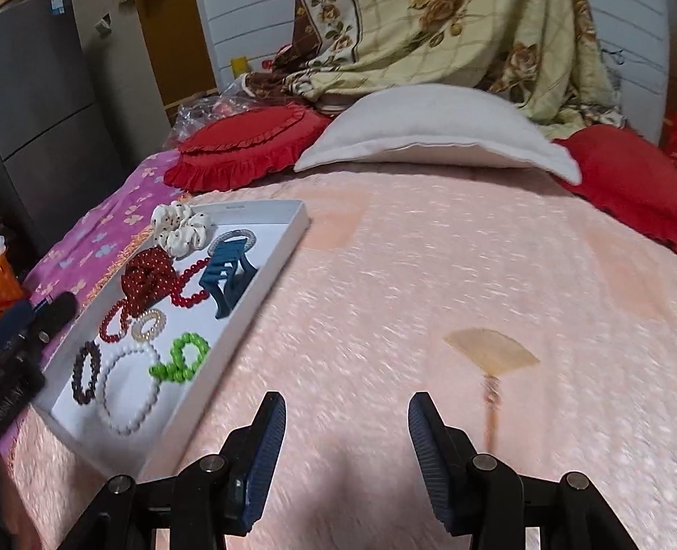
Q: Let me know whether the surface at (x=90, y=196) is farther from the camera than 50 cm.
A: Yes
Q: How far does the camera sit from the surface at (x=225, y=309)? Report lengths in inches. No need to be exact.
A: 11 in
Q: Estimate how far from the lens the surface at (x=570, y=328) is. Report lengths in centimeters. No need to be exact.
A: 23 cm
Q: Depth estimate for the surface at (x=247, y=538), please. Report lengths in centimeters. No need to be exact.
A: 14 cm
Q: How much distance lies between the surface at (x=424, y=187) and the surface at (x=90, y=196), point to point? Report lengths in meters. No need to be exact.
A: 1.45 m
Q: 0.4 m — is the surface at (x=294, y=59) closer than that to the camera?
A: No
